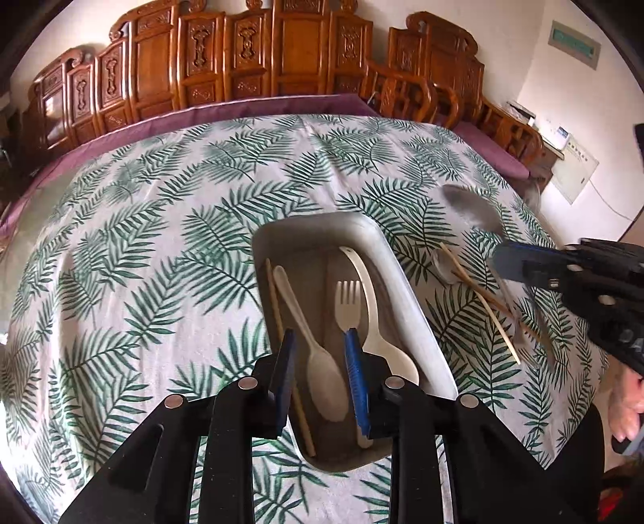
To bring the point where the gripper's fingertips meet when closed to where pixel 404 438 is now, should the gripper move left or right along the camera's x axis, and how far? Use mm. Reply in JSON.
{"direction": "right", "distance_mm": 23}

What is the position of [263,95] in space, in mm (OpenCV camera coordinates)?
(-275, -837, 918)

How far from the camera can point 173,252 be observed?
0.255 metres

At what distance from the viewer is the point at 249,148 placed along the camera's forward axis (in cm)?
39.6

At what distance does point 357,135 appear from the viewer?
47.0 centimetres

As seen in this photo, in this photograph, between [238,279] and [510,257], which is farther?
[238,279]

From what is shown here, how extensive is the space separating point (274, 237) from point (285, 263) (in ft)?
0.113

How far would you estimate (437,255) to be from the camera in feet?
0.976

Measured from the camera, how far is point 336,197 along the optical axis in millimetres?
335

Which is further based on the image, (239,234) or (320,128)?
(320,128)

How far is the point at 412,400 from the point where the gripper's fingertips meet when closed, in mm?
69

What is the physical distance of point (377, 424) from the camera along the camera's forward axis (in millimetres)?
66

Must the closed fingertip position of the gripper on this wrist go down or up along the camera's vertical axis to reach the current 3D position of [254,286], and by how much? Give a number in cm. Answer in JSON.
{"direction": "up", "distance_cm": 2.2}

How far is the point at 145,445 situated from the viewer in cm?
4.5

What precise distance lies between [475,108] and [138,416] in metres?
1.895

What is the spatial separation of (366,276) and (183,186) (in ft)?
1.002

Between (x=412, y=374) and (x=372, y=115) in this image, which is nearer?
(x=412, y=374)

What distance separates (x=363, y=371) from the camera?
8.8cm

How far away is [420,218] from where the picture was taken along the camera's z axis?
335 millimetres

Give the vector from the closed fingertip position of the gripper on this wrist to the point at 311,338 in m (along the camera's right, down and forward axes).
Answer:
(-0.008, 0.019, 0.072)

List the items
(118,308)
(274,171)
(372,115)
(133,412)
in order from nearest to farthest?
(133,412) → (118,308) → (274,171) → (372,115)

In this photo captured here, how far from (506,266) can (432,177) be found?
37.4cm

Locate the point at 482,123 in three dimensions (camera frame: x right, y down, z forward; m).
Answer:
(1.018, -0.953, 1.107)

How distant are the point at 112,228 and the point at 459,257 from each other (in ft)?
1.649

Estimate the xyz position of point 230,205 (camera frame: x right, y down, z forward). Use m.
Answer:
(-0.122, -0.091, 0.306)

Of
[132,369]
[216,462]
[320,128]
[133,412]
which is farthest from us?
[320,128]

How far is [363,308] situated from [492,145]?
129.5 cm
